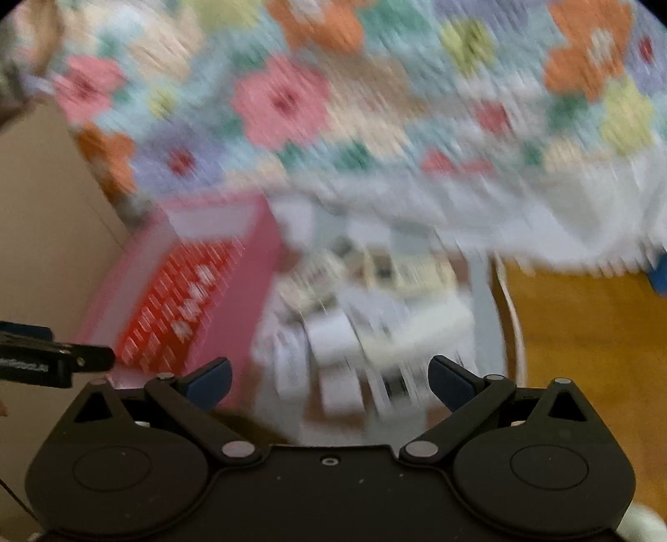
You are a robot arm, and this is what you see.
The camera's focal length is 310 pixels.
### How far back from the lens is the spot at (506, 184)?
0.355 meters or so.

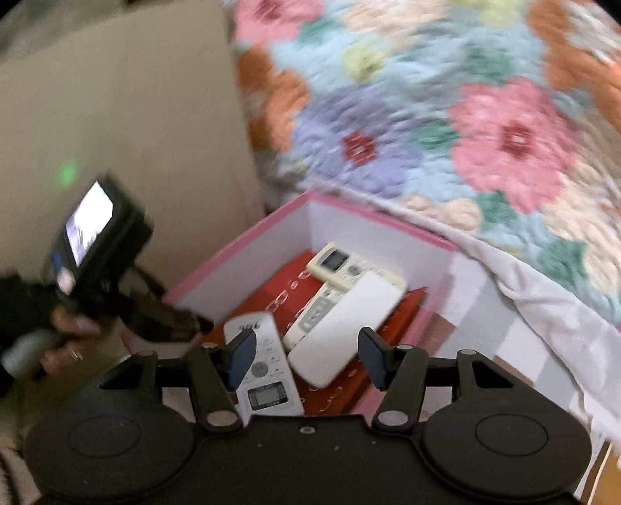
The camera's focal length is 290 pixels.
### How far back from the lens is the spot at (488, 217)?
0.277 meters or so.

